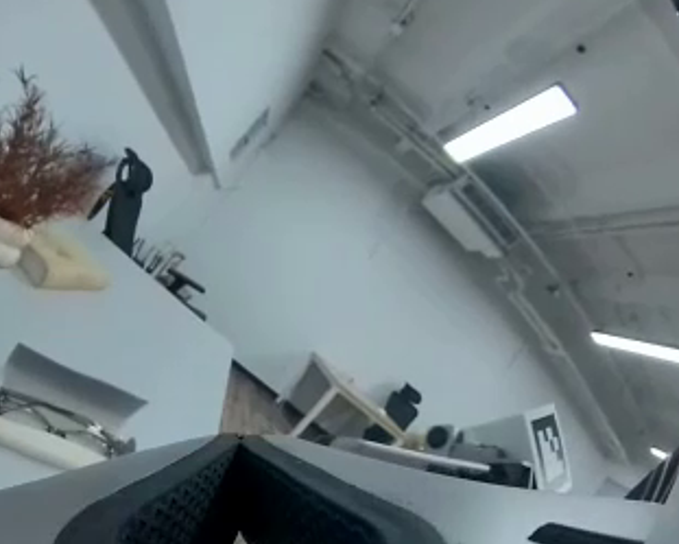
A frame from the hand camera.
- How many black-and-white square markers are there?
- There is one black-and-white square marker.
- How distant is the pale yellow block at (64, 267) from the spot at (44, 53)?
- around 73.3 cm
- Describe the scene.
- This is a tilted view of a white-walled room with lights and pipes on its grey ceiling. A white surface on the left holds a reddish-brown feathery plant and various objects, and more furniture and equipment stand toward the back. The dark textured tips of a gripper show at the bottom.
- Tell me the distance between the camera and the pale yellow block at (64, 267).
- around 43.3 cm
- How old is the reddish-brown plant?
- I can't tell the plant's age from a photo.
